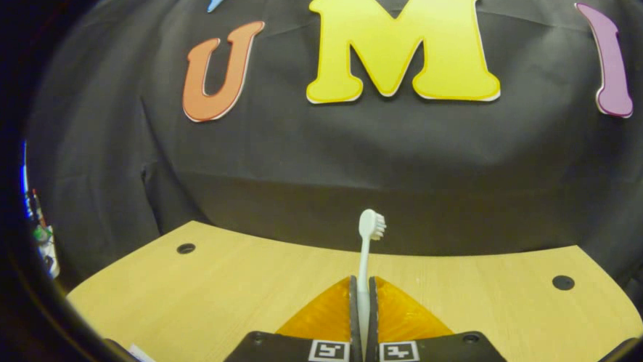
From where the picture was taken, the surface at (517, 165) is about 28.5 cm away.
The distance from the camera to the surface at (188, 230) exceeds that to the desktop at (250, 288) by 23.0 cm.
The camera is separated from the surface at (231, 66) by 47.5 cm.
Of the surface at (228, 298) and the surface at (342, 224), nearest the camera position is the surface at (228, 298).
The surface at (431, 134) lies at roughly 34.2 cm from the camera.
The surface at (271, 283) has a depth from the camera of 38.0 cm.
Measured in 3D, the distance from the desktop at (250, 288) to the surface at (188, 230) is 35.6 cm.
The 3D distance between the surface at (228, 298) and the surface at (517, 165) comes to 56.0 cm.
